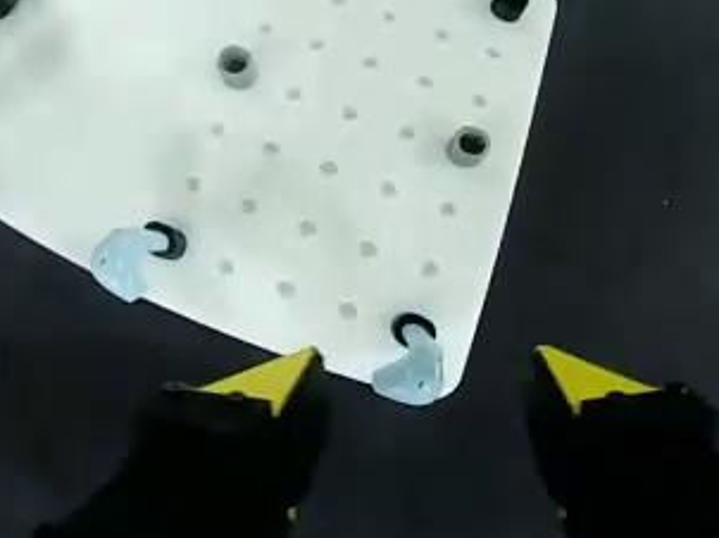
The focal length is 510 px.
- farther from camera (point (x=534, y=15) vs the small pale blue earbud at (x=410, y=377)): point (x=534, y=15)
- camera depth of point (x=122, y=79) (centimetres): 15.5
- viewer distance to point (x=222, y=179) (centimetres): 15.5
